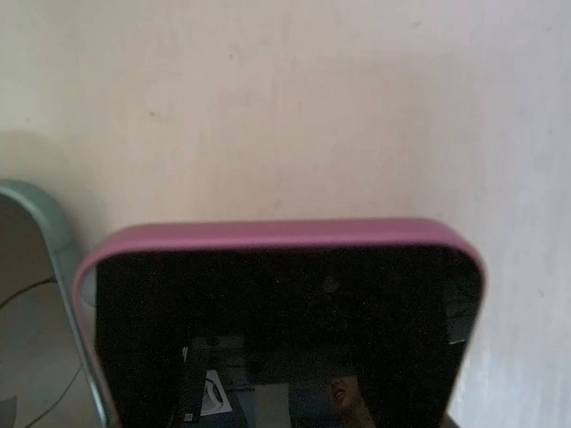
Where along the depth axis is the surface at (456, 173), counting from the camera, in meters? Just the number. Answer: 0.079
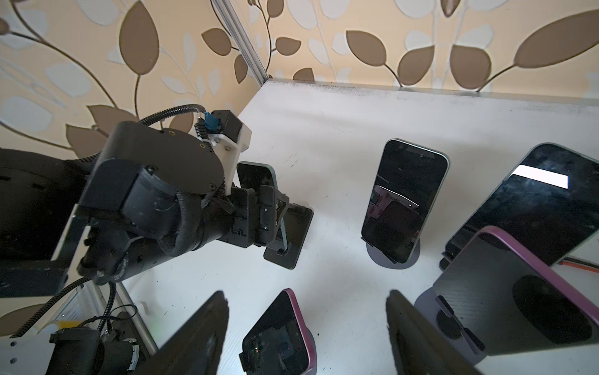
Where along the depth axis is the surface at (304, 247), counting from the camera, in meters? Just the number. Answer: 0.398
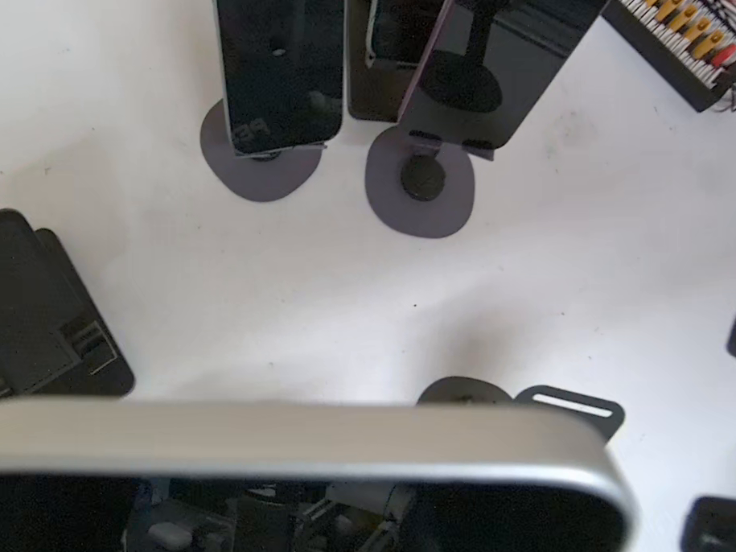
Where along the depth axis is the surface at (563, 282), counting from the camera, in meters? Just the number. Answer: 0.421
